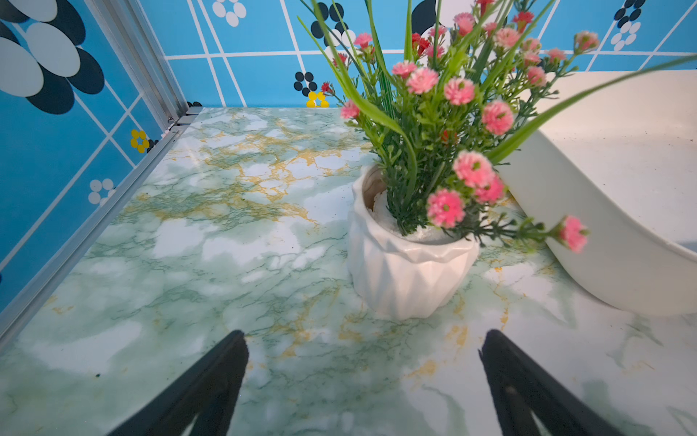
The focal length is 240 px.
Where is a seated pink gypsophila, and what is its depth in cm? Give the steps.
Pixel: (446, 214)
Edge pixels: (437, 191), (452, 227)
Apparent size = √((452 - 437)² + (227 - 191)²) = 39 px
Actual size ≈ 1.1 cm
Depth = focal length · actual size / apparent size = 240 · 1.1 / 39 = 6.8 cm
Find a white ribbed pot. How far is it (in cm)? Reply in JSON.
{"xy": [407, 276], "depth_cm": 14.1}
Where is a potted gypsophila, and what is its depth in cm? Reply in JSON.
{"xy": [441, 111], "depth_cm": 8.8}
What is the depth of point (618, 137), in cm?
35.5
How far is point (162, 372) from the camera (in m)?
0.156
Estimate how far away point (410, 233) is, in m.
0.144
